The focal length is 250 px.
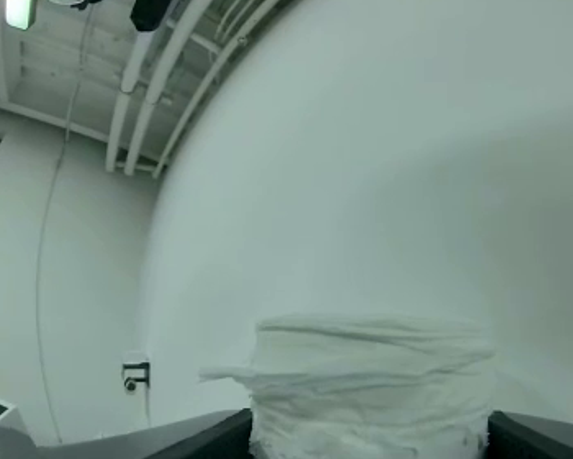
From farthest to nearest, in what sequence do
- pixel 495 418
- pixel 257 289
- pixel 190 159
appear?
pixel 190 159
pixel 257 289
pixel 495 418

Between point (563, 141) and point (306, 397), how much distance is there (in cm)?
19.6

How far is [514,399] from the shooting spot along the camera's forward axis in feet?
0.233

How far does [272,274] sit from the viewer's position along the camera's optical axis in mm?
294

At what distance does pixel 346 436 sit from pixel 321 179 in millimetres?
251

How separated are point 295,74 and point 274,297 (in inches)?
16.65

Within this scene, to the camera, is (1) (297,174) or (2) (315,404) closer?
(2) (315,404)

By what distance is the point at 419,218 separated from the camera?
0.162 m

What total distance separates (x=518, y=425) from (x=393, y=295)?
0.415ft

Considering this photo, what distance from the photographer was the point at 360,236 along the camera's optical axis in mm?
202

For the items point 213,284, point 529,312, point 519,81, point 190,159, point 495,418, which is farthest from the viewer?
point 190,159

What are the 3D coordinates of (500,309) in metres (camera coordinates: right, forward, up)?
(0.115, 0.097, -0.039)

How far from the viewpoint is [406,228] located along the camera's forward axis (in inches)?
6.61

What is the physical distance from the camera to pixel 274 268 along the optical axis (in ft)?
0.972

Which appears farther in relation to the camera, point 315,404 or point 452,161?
point 452,161

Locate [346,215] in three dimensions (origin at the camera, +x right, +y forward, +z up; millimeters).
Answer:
(53, 225, 14)

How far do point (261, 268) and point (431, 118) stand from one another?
0.248 m

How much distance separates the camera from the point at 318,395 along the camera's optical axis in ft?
0.205

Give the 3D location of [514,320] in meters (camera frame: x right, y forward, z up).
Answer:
(0.119, 0.088, -0.044)

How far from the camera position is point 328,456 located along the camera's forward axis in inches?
1.98

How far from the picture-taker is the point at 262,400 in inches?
2.69

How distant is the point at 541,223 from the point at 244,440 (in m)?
0.175

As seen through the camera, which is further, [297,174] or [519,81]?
[297,174]
